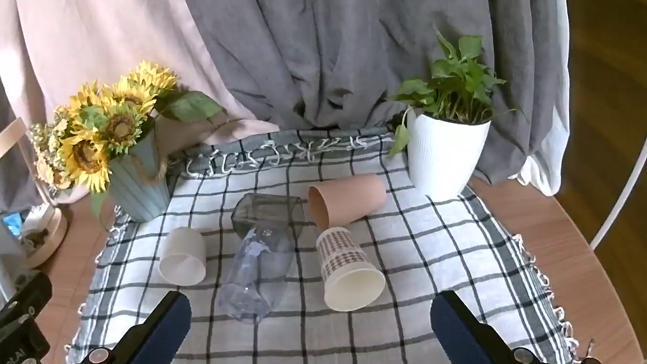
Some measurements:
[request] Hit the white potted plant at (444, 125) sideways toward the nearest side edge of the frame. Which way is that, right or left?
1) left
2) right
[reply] 2)
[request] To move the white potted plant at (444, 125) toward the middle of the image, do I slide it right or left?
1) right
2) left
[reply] 2)
